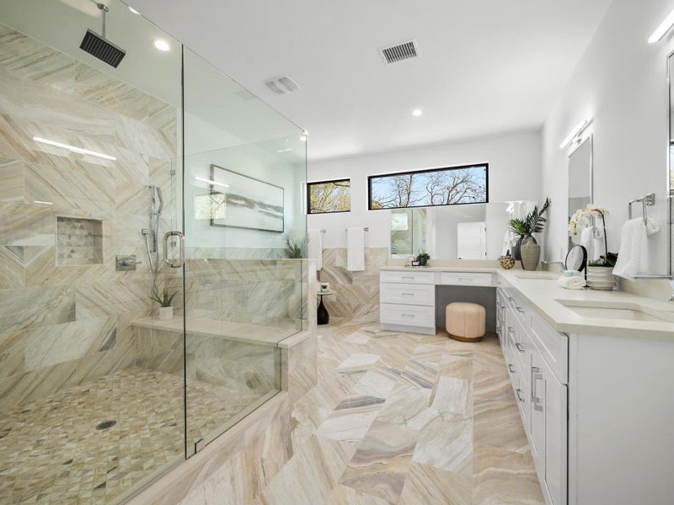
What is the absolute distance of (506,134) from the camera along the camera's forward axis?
13.0ft

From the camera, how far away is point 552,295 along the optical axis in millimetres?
1621

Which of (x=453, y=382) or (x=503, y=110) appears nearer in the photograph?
(x=453, y=382)

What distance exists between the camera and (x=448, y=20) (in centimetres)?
199

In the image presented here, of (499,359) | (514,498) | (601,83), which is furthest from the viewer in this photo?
(499,359)

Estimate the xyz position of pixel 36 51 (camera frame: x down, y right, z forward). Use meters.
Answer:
(-1.17, -1.74, 1.80)

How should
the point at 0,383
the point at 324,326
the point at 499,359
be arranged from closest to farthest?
the point at 0,383, the point at 499,359, the point at 324,326

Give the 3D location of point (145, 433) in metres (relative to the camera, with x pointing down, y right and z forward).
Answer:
(0.90, -0.95, 1.54)

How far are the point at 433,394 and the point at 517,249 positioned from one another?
240 centimetres

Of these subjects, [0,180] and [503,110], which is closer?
[0,180]

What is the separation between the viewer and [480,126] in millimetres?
3694

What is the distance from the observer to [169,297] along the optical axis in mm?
2067

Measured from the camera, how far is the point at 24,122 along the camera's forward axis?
5.99 ft

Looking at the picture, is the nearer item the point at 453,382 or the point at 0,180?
the point at 0,180

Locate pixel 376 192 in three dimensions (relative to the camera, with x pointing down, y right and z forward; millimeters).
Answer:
(-947, 617, 4816)

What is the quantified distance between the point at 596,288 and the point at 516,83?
1.94 metres

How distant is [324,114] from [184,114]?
2074mm

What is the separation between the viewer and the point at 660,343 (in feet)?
3.04

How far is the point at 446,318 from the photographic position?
3842 millimetres

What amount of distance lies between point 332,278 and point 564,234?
309 cm

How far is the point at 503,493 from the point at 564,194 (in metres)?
2.62

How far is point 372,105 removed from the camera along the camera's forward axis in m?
3.20

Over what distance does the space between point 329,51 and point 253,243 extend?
1.58m
